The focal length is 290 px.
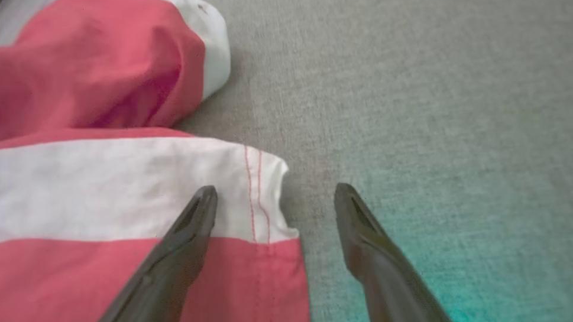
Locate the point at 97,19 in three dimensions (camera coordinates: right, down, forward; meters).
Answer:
(-0.083, -0.063, 0.124)

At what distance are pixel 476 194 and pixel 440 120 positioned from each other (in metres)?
0.03

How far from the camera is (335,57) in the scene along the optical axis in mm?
143

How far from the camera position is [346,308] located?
91 mm

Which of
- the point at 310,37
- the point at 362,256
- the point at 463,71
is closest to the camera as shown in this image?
the point at 362,256

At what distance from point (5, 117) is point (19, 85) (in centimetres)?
1.6

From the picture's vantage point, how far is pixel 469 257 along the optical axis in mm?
90

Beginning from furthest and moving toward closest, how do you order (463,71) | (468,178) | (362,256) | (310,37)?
(310,37), (463,71), (468,178), (362,256)

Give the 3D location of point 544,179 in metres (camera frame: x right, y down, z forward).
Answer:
(0.083, 0.006, 0.095)

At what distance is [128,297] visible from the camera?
63 millimetres

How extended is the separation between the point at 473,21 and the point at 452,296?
11.8 cm

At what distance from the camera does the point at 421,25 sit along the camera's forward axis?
14.0cm

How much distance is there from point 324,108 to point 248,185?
0.168ft

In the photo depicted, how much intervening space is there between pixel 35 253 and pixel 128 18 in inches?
3.94

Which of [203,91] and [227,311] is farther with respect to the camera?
[203,91]

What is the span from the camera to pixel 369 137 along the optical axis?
11.7 centimetres

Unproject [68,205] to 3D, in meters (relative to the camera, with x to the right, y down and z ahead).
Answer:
(-0.077, 0.016, 0.097)

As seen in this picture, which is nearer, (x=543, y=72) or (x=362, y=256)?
(x=362, y=256)

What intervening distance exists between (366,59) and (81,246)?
5.39 inches

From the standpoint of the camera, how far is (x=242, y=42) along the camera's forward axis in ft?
0.55

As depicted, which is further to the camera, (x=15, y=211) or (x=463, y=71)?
(x=463, y=71)

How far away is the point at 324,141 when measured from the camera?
12.1 cm

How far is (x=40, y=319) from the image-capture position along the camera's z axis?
77mm
